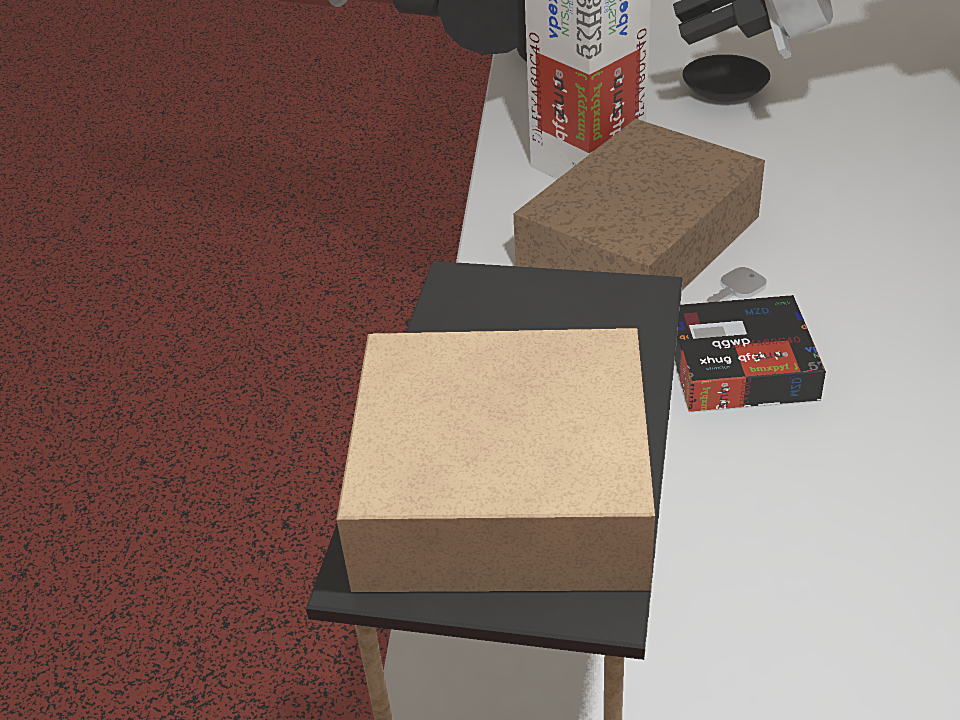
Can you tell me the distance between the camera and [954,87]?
3.416 ft

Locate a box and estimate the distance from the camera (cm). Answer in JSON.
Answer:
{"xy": [642, 206], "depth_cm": 84.1}

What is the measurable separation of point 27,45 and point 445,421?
2502 mm

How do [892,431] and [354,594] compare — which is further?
[892,431]

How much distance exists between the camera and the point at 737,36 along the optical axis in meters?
1.137

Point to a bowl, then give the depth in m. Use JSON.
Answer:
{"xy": [726, 77], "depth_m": 1.070}

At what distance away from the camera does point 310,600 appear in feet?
1.370

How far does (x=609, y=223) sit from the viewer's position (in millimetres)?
828

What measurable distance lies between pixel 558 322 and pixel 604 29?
0.411 meters

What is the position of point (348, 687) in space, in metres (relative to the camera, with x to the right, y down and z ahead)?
(-0.145, 0.362, 1.335)

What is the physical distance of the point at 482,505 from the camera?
39.4 centimetres

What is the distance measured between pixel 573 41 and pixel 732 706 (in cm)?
49.2

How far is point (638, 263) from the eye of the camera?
794mm

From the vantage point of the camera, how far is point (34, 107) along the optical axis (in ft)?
7.887

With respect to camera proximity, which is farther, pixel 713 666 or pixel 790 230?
pixel 790 230

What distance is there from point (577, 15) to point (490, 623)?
22.25 inches

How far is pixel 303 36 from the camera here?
257.6cm

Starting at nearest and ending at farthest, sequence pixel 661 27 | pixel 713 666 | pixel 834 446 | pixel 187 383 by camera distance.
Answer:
1. pixel 713 666
2. pixel 834 446
3. pixel 661 27
4. pixel 187 383

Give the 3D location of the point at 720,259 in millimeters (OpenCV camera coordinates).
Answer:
(174, -73, 874)
